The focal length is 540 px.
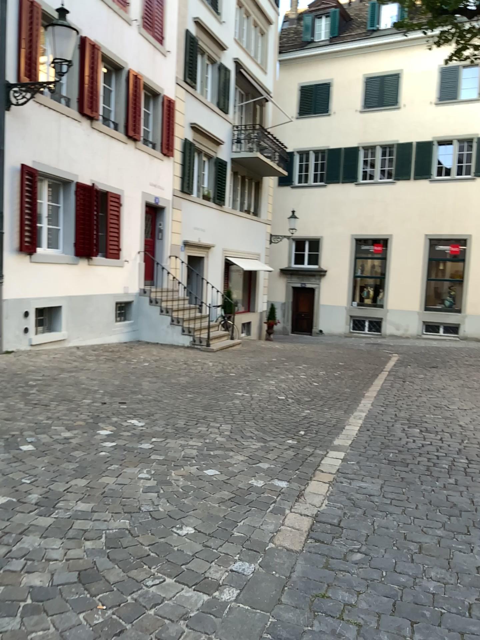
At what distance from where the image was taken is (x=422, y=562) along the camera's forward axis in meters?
2.49

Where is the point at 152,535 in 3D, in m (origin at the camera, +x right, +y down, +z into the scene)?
(-0.41, 1.06, 2.56)

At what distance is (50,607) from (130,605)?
0.96 feet

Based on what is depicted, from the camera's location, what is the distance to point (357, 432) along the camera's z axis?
4.67 m

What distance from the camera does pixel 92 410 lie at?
191 inches

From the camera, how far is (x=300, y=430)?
4672mm

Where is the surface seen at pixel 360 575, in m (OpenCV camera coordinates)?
(0.54, 1.16, 2.37)

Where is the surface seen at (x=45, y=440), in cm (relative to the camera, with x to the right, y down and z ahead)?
(-141, 92, 388)

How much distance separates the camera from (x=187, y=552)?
8.00 feet

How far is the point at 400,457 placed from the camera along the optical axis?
4004 millimetres

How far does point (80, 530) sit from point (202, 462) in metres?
1.21

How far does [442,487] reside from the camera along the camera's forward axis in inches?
135

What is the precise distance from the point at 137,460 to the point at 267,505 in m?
1.03

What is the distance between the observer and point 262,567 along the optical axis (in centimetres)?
238

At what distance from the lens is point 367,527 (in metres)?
2.85
